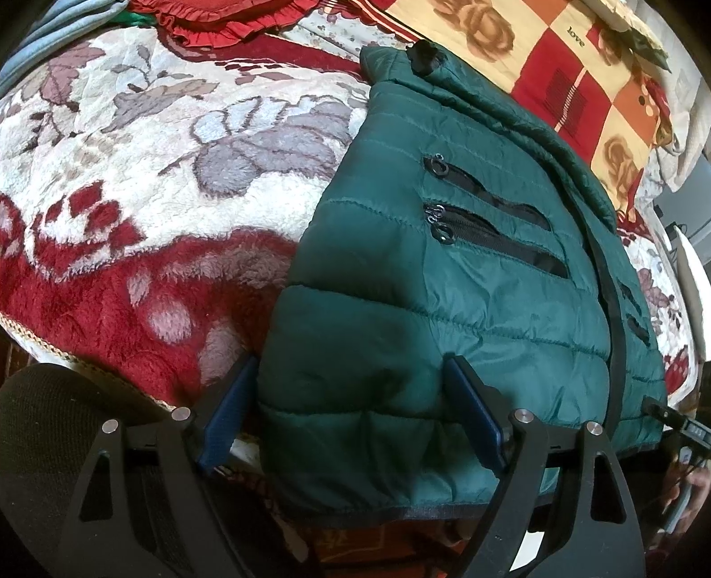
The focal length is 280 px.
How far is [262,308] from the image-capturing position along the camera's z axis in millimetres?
109

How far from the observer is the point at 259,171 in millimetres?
135

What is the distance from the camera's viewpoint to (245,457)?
86mm

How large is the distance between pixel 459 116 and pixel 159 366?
0.940 feet

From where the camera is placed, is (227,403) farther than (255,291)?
No

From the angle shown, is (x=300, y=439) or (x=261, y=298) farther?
(x=261, y=298)

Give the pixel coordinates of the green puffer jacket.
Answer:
(445, 275)

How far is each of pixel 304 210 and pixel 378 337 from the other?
0.233 feet

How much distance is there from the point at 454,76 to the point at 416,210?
0.669 ft

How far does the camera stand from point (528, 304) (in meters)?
0.117

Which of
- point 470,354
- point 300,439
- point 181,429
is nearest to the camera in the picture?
point 181,429

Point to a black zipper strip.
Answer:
[616, 337]

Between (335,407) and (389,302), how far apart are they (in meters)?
0.043

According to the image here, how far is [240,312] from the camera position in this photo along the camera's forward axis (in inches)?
4.24

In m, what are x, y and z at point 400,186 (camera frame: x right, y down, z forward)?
(0.022, -0.049, 0.125)

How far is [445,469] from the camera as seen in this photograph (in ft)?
0.285

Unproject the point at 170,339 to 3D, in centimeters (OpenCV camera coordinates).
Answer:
(-8.0, 2.2, 9.9)

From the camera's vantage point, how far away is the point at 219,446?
0.212ft

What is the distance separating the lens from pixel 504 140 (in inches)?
8.69
